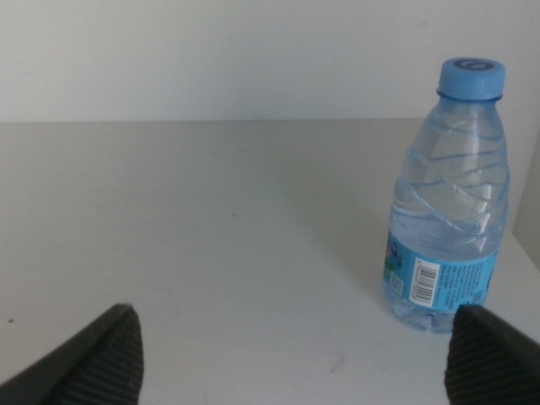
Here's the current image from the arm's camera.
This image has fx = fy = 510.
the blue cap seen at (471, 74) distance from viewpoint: 24.4 cm.
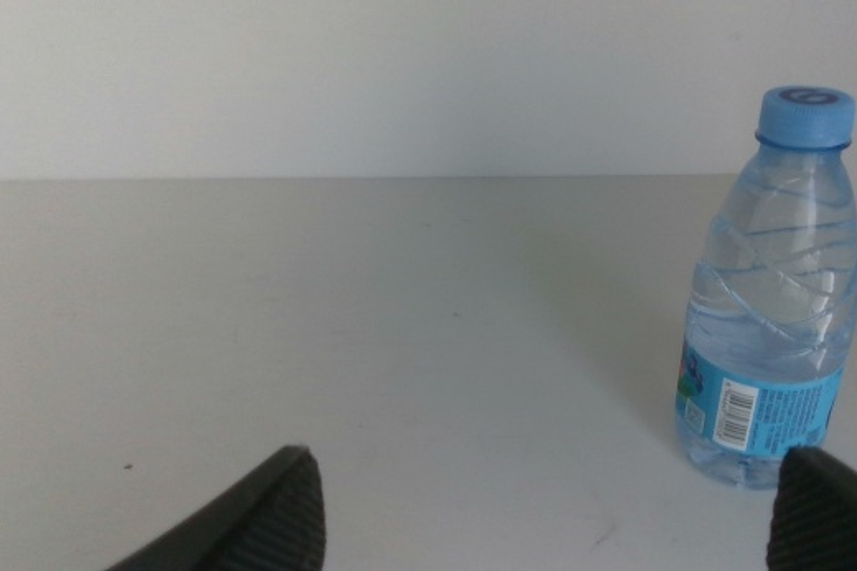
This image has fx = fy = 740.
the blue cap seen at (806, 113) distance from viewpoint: 24.6 cm.
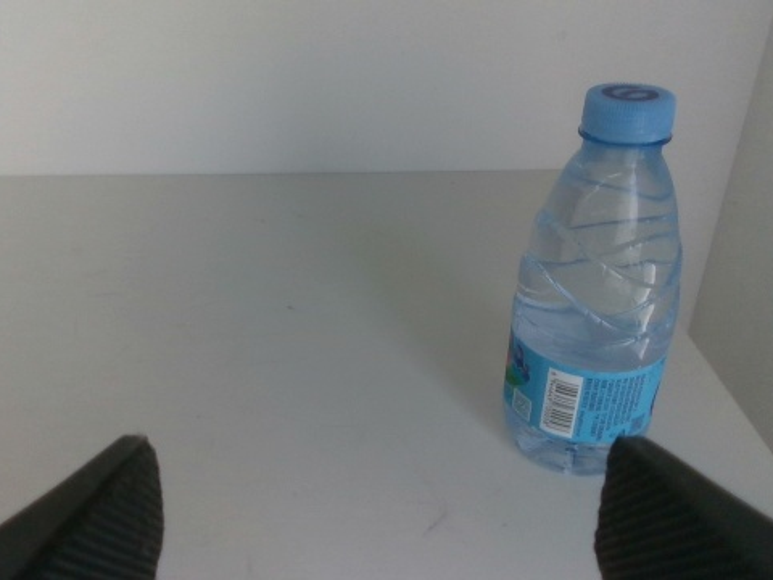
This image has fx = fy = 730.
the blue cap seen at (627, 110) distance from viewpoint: 24.6 cm.
